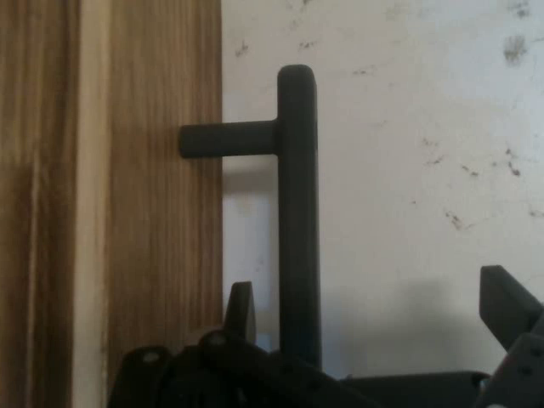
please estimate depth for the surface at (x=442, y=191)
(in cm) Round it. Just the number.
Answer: 25
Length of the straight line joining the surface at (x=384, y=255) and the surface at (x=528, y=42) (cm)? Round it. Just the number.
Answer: 12
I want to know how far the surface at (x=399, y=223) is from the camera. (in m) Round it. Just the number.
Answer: 0.25
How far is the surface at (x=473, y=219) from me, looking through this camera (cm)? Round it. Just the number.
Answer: 25
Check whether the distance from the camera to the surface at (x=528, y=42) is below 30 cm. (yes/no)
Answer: Yes.
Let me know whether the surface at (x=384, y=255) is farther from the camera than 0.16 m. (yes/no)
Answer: Yes.
